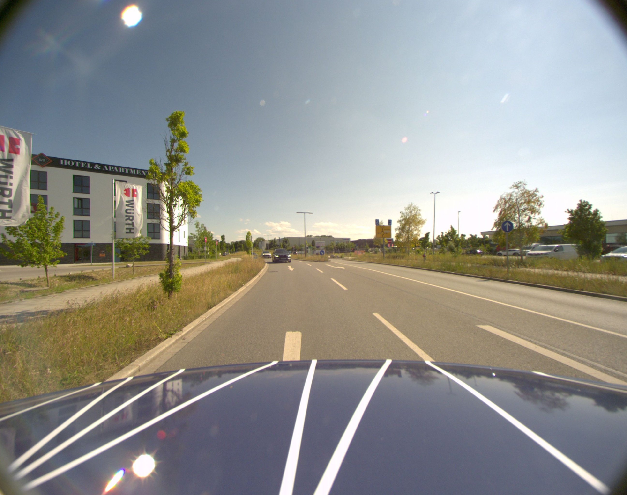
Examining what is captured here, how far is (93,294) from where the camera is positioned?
7.84 metres

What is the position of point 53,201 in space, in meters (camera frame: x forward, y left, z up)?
(29.77, 35.33, 6.49)

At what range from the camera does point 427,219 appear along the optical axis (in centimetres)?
3067

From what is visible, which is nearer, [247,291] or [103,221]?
[247,291]

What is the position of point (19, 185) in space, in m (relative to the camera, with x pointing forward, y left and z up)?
(8.94, 11.98, 2.64)

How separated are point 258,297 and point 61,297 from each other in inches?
257

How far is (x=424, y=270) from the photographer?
15152mm

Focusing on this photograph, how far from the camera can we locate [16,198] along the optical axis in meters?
8.87

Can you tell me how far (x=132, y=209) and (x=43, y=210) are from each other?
4343mm

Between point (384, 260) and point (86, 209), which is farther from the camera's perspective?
point (86, 209)

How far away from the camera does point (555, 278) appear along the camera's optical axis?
9.49 metres

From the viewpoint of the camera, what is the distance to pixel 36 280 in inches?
568

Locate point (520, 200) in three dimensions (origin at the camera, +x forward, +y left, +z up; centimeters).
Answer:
(1598, -1492, 357)

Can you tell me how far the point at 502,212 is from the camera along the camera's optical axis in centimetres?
1748

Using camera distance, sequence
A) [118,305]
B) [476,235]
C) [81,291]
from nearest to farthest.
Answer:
[118,305] < [81,291] < [476,235]

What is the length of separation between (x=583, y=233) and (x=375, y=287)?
2032 cm

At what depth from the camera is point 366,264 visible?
72.5 ft

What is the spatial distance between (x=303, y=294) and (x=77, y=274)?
2113 centimetres

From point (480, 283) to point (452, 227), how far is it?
23.6m

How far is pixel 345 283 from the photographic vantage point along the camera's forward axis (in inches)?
398

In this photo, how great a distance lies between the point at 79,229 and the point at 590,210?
186 feet

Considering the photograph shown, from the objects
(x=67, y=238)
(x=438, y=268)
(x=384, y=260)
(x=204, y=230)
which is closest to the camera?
(x=438, y=268)

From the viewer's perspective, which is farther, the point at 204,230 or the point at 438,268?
the point at 204,230
